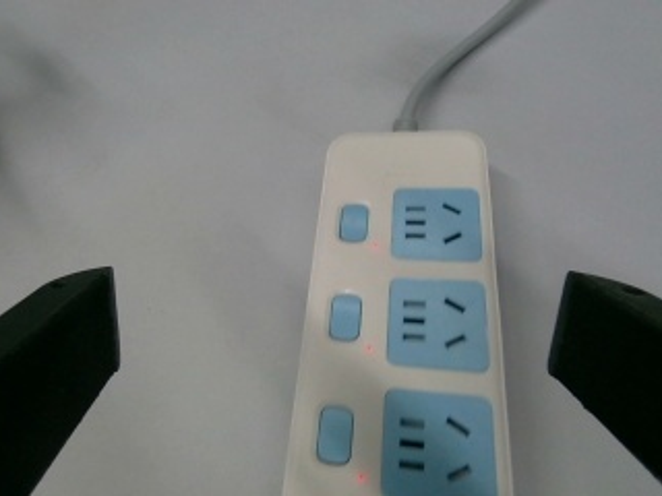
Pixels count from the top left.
Question: The strip at 408,319 is how far from the camera? Round it.
Answer: Around 17 centimetres

Question: Point 189,187 is how far from the camera? Round it.
Answer: Around 25 centimetres

Question: Point 609,263 is how far from the camera? Round it.
Answer: Around 20 centimetres

Question: Point 385,399 is how far from the camera? Round it.
Answer: Around 15 centimetres

Question: Point 209,286 is how far from the camera? Round it.
Answer: Around 22 centimetres

Question: Point 265,426 is how far from the camera? Round it.
Answer: Around 18 centimetres

Question: checking depth order, point 489,381 or point 9,302 nearer the camera?
Answer: Point 489,381

Question: Between the strip at 408,319 and point 609,263, what's the distance? Round it.
Answer: Around 10 centimetres

